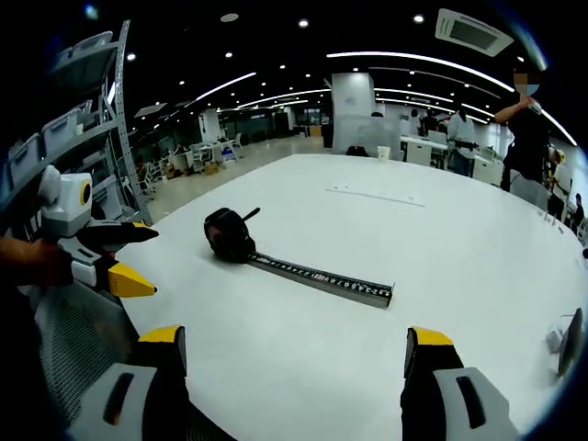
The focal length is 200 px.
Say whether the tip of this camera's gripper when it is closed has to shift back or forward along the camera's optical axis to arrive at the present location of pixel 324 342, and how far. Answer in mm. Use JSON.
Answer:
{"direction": "forward", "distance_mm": 64}

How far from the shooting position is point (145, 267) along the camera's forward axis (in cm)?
32.5

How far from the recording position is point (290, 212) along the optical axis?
18.01 inches

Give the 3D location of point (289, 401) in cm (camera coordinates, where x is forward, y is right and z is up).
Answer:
(13.5, -0.7, -15.9)

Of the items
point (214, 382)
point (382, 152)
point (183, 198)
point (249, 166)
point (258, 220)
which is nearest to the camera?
point (214, 382)

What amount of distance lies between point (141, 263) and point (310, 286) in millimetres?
385

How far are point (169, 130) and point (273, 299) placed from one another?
6.528 metres

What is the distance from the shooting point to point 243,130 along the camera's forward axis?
200.96 inches

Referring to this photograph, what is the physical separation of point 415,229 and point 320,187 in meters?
0.318

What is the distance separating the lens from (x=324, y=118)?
495.0 cm

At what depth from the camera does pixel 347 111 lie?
4266 mm

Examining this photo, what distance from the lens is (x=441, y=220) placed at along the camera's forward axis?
37.4 cm

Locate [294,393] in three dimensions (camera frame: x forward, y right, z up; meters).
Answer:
(0.142, -0.002, -0.154)

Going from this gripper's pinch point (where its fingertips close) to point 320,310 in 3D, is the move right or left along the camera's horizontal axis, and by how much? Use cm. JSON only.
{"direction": "right", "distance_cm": 2.5}

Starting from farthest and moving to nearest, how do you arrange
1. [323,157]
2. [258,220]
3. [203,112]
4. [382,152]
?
1. [203,112]
2. [323,157]
3. [382,152]
4. [258,220]

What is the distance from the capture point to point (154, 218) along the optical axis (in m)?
2.409

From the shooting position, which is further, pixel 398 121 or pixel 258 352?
pixel 398 121

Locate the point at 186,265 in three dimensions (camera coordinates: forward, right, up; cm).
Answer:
(32.2, -20.7, -6.0)

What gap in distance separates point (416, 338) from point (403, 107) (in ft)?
22.373

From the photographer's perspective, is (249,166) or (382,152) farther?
(249,166)

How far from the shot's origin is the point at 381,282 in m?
0.253

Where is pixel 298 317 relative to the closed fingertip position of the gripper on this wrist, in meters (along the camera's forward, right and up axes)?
(0.096, -0.003, -0.039)

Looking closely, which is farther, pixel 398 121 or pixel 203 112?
pixel 203 112

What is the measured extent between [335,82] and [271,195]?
208.25 inches

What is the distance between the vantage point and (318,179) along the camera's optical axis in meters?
0.657

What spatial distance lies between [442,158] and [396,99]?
12.291 ft

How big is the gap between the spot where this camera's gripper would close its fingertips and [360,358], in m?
0.102
